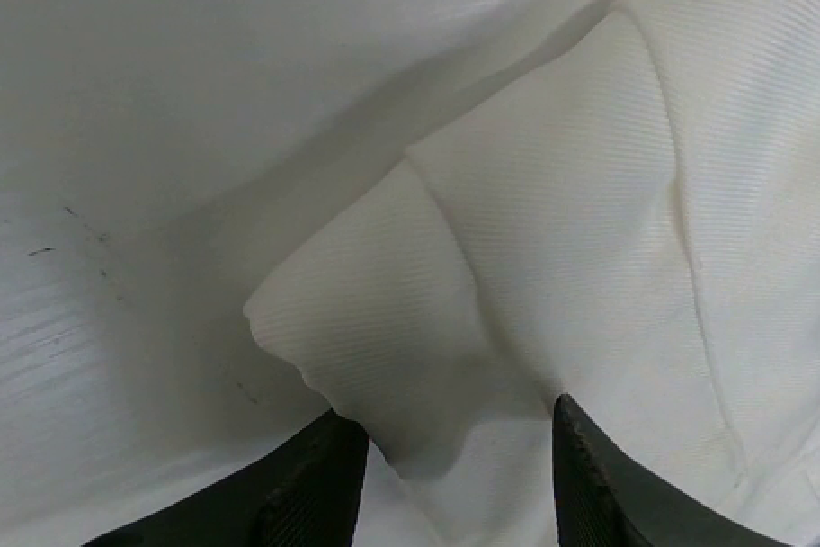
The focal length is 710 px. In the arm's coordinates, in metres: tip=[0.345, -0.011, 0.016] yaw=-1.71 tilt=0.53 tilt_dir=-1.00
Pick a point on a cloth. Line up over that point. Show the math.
Cloth: at (752, 225)
Spot straight below the gripper: (453, 405)
Offset right in the image ≈ 0.065 m
Offset up in the image ≈ 0.032 m
Image right, in the arm's axes = (cos(yaw), sin(yaw)) = (cos(-1.71), sin(-1.71)) = (-0.139, -0.990)
Image up, in the arm's axes = (-sin(yaw), cos(yaw)) = (0.990, -0.139)
Move = offset right × image right + offset up × image up = 0.065 × (-0.139, -0.990) + 0.032 × (0.990, -0.139) = (0.023, -0.069) m
Goal = tip + move = (0.345, -0.011) + (0.023, -0.069) = (0.368, -0.080) m
Length of the move = √(0.023² + (-0.069)²) = 0.073 m
Lined up before moving (within 0.02 m)? 0.073 ≥ 0.02, so no
